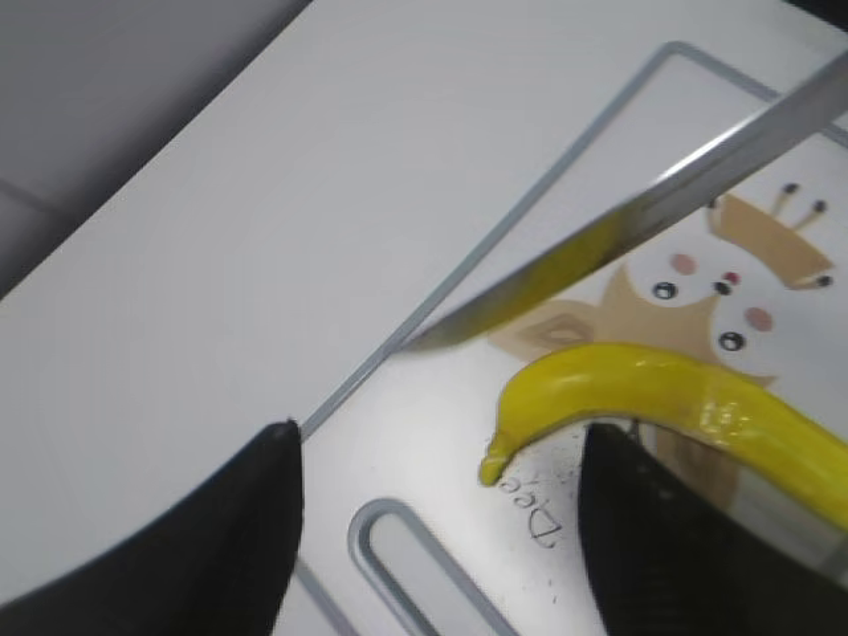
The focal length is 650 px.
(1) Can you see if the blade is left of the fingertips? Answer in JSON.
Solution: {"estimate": false}
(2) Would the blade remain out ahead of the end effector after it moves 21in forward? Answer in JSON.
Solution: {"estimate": false}
